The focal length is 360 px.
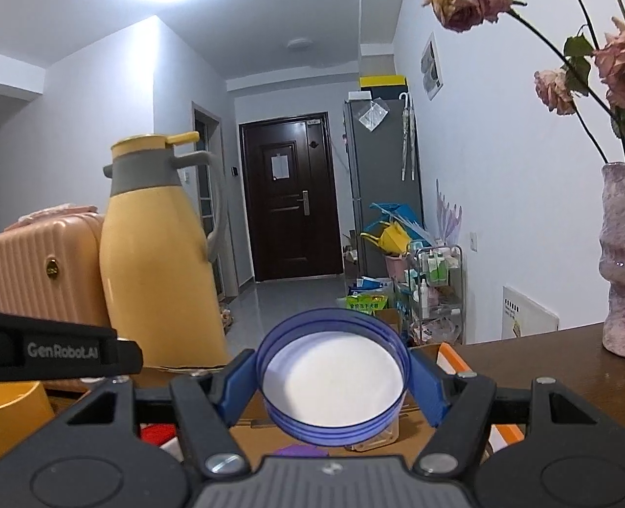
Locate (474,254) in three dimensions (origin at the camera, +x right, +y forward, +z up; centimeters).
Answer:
(79.5, 167.0, 0.6)

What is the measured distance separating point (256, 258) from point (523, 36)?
4.273m

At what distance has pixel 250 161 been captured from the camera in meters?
4.693

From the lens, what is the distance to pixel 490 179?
137.5cm

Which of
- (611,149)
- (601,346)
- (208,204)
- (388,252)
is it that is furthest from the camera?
(208,204)

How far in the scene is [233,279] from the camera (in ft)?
13.338

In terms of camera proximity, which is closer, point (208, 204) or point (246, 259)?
point (208, 204)

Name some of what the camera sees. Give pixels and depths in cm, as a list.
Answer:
- blue jar lid (332, 382): 13.8 cm

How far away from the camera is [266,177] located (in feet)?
15.387

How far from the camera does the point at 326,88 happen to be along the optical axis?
173.79 inches

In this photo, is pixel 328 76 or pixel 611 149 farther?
pixel 328 76

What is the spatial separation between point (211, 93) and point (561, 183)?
3.895 m

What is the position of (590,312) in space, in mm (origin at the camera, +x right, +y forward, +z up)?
(708, 724, -143)

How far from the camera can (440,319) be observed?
6.310ft

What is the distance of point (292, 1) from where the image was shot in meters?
2.632

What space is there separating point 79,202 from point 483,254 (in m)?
3.015

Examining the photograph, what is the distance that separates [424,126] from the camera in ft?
7.973
